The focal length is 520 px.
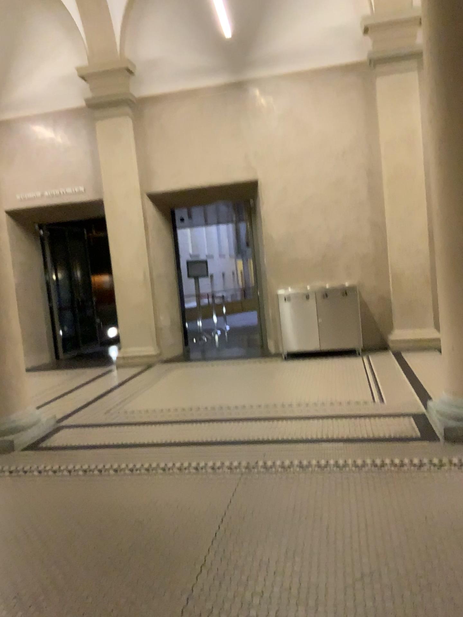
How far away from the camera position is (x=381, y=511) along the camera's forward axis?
288cm

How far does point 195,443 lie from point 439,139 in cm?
306

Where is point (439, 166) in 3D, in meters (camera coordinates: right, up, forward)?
(1.57, 1.02, 3.88)

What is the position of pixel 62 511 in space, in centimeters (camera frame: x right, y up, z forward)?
(-106, -132, 325)

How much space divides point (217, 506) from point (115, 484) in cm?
87

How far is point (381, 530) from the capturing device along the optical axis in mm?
2678

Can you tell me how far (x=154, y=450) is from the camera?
4.22 m

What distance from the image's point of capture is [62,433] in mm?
4730

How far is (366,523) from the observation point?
2.77 m

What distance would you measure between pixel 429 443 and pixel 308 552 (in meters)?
1.70

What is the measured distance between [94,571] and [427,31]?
4.24 meters

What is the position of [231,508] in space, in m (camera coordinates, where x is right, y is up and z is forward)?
(0.01, -1.24, 3.09)

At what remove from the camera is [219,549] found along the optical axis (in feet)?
8.68

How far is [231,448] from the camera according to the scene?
162 inches

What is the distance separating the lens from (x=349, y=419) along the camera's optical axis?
4.54m

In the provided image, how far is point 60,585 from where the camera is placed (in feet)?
8.07
